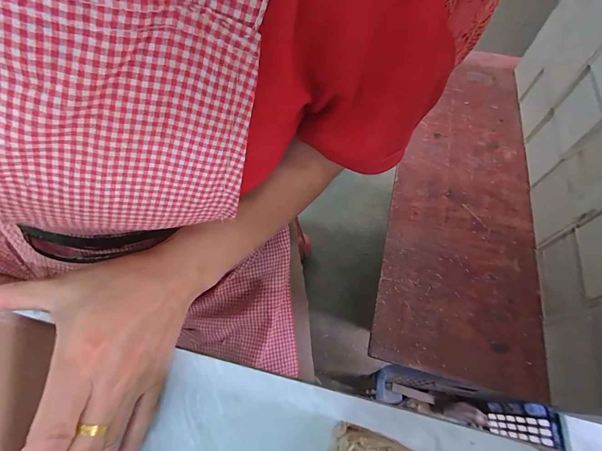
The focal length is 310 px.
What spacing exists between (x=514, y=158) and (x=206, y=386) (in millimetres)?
713

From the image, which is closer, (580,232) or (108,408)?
(108,408)

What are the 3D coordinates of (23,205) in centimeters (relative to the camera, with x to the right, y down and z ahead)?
(-13.3, -1.0, 14.9)

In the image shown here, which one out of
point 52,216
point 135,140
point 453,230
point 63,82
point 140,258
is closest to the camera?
point 63,82

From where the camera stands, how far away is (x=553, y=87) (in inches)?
22.92

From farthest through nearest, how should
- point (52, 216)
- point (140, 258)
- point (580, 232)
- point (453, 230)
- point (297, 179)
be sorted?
point (453, 230) > point (580, 232) > point (297, 179) > point (140, 258) > point (52, 216)

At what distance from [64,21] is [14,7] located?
0.013 meters

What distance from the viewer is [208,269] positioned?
248 millimetres

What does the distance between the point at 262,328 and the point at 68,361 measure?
0.696ft

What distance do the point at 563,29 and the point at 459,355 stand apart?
0.642m

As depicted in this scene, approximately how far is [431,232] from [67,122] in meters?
0.551

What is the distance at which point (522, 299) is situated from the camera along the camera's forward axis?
493 mm

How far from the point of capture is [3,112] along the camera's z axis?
0.114m

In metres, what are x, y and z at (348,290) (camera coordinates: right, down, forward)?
(0.154, 0.213, 1.008)

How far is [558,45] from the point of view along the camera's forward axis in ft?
1.940

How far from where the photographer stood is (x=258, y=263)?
1.231ft

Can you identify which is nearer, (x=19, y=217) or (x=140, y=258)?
(x=19, y=217)

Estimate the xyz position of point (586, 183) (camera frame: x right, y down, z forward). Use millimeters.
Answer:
(411, -61, 445)

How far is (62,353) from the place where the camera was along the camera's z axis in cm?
18.0

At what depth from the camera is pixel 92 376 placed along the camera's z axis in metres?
0.182

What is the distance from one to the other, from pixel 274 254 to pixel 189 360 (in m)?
0.155

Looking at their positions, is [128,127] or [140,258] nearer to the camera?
[128,127]

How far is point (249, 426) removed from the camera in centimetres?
22.6
